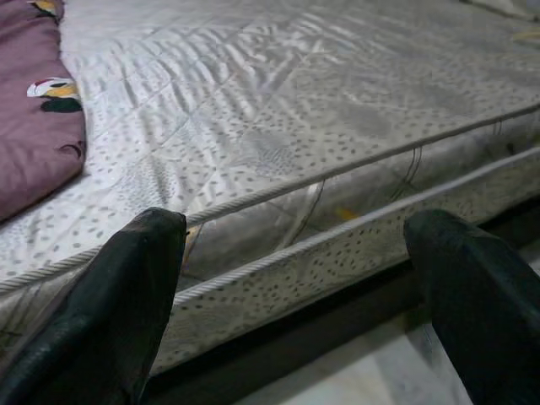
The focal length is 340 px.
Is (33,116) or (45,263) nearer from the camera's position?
(45,263)

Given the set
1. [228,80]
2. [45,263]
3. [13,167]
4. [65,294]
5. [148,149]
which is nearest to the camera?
[65,294]

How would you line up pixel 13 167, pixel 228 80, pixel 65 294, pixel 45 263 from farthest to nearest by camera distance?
1. pixel 228 80
2. pixel 13 167
3. pixel 45 263
4. pixel 65 294

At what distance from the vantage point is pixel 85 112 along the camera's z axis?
0.513m

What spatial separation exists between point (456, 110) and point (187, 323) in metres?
0.450

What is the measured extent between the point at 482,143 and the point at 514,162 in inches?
3.20

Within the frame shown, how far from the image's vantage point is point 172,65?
62.9cm

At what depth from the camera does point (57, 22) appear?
0.845 m

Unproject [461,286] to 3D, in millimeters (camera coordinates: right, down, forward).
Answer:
(41, 19, 75)

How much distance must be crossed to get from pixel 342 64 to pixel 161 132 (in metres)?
0.341

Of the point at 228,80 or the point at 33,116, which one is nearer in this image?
the point at 33,116

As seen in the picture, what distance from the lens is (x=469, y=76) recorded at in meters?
0.561

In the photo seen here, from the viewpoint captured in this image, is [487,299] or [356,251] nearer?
[487,299]

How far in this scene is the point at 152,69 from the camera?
61.9 cm

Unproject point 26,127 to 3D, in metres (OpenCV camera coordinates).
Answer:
(-0.313, -0.092, 0.439)

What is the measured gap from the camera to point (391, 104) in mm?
499

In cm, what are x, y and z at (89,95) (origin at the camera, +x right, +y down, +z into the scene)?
(-29.2, -16.7, 55.2)

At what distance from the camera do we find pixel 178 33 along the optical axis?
30.06 inches

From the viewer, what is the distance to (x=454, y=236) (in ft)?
0.258

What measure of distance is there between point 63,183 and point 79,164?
0.089 feet

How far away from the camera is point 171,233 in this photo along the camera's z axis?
93mm

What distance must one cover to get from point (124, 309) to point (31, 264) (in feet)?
1.016

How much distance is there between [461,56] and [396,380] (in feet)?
1.946
